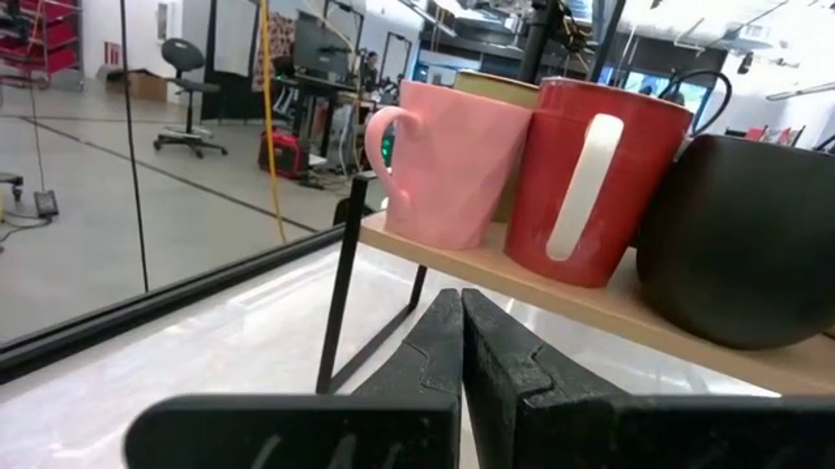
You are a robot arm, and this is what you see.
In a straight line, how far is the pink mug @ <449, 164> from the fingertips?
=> Approx. 17.5 cm
